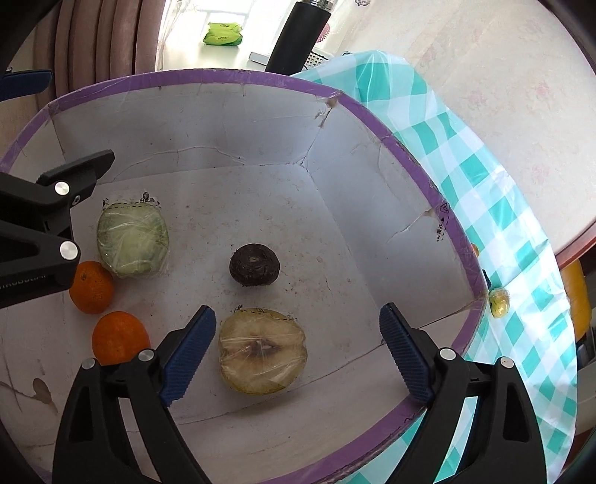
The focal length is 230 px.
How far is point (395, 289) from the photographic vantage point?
207mm

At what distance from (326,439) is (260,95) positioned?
26.3 centimetres

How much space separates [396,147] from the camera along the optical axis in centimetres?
18.6

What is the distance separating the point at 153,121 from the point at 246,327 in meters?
0.201

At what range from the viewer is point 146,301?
152 millimetres

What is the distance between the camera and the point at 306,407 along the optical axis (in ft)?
0.382

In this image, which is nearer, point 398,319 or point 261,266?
point 398,319

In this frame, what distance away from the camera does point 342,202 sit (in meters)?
0.254

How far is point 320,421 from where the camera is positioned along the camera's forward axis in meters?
0.091

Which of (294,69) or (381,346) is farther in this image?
(294,69)

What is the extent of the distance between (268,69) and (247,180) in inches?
10.44

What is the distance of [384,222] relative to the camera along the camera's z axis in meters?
0.213

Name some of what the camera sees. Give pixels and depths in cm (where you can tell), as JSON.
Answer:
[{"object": "white box", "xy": [261, 123], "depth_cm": 21.9}, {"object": "checked cloth", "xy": [503, 231]}, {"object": "dark fruit", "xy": [254, 269], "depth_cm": 17.4}]

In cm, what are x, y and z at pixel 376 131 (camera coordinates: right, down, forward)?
(7.6, -11.5, 19.8)

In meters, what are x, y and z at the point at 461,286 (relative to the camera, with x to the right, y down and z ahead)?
(0.125, 0.030, 0.143)

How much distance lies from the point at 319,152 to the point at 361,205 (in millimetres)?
89

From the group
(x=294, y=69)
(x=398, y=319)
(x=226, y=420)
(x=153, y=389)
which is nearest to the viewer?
(x=153, y=389)

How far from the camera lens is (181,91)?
151 millimetres
